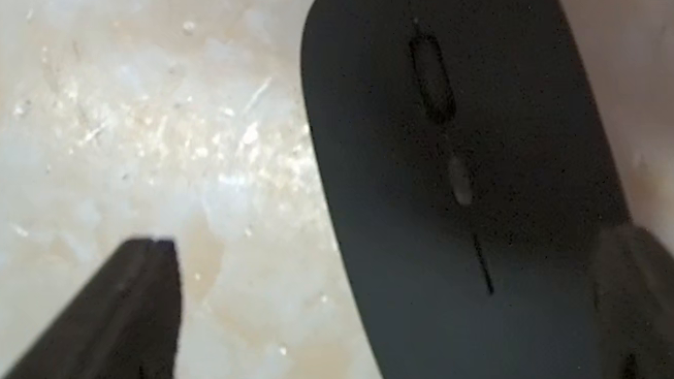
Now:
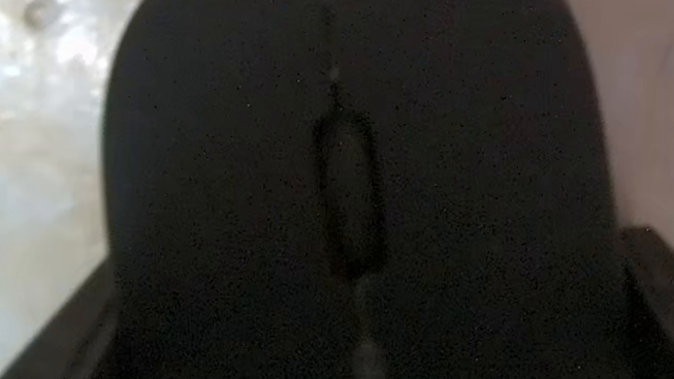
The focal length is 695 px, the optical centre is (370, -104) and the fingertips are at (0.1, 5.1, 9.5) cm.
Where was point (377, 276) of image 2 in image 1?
[451, 121]
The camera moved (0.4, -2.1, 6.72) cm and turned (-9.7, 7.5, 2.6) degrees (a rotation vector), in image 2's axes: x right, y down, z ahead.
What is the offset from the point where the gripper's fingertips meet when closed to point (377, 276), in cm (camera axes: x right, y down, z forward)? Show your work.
In image 1: (451, 121)
Lens distortion: small
With the camera's turn undone = (451, 121) rotated by (9.7, -7.5, -2.6) degrees = (365, -6)
Disparity in y = -6 - 276 = -282 px
Pixels from centre = -6 - (-104) = 98 px
Depth = (focal length · move down - pixels from centre · move ahead) / disparity = (695 · (-2.1) - 98 · 6.72) / (-282) = (-1459.5 - 658.56) / (-282) = -2118.06 / (-282) = 7.5 cm
Right of the camera ≈ 0.1 cm
Down from the camera ≈ 3.8 cm
Offset = (right, down, depth) - fingertips = (0.1, 3.8, 7.5) - (0.1, 5.1, 9.5) = (0.0, -1.3, -2.0) cm
Would the fingertips close on that exact spot? no
